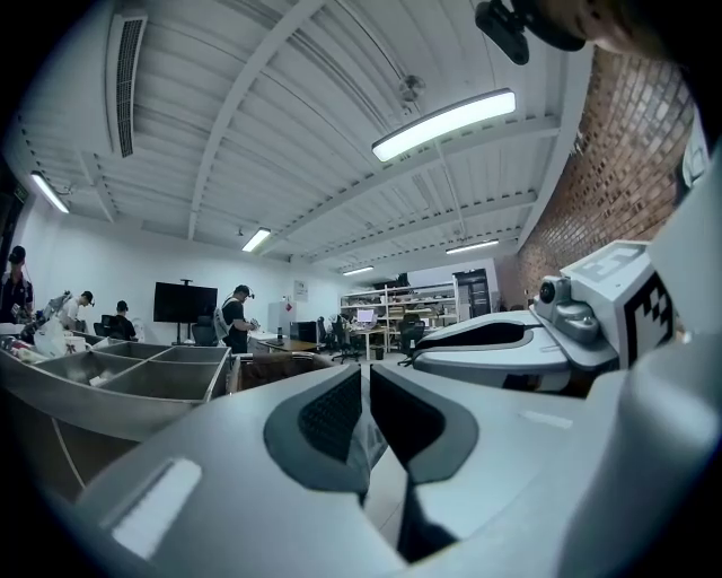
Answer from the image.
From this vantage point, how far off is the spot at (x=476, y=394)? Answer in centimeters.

6 cm

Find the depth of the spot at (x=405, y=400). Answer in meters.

0.07 m

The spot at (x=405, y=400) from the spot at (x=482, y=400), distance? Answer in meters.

0.03 m

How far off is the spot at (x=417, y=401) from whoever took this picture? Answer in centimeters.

6 cm

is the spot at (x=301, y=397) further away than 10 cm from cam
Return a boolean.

false

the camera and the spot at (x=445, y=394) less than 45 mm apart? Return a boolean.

false

